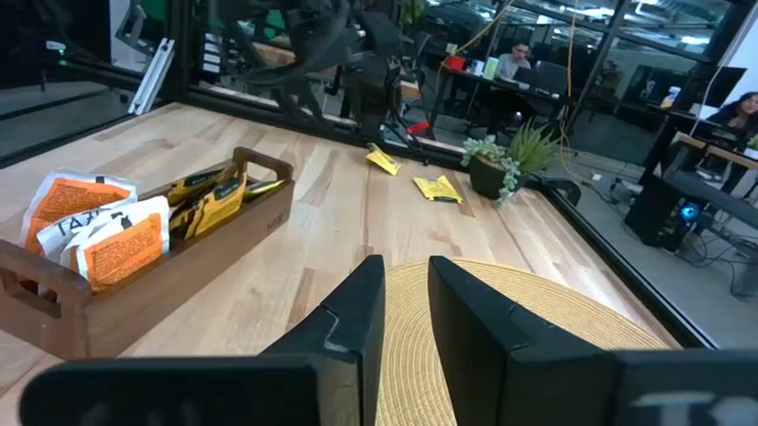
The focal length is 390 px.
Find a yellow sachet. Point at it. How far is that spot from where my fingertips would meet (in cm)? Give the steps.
Where the fingertips would meet: at (413, 277), depth ≈ 10.9 cm
Yellow sachet: at (377, 157), depth ≈ 66.4 cm
Forward = object depth - fingertip depth = 66.4 - 10.9 = 55.5 cm
Right of the fingertips ≈ -0.9 cm
Down from the fingertips ≈ -11.1 cm
Straight-line distance = sqrt(forward^2 + right^2 + down^2) = sqrt(55.5^2 + (-0.9)^2 + (-11.1)^2) = 56.6 cm
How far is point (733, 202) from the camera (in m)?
2.670
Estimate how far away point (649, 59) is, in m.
3.750
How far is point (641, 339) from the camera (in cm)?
39.3
